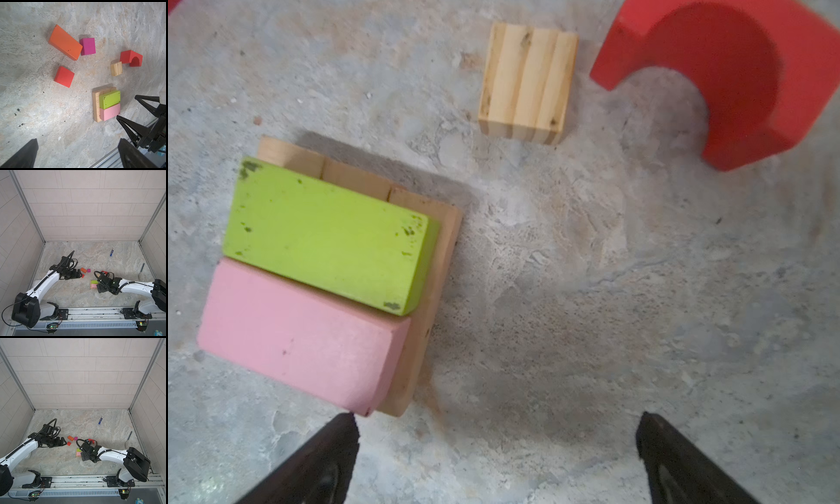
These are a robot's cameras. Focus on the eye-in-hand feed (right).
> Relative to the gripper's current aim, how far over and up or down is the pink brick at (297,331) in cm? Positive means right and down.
(-6.1, -2.9)
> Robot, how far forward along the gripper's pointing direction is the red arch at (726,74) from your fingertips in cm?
4.8
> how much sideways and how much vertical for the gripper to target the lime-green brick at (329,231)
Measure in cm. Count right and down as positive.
(-4.9, -5.6)
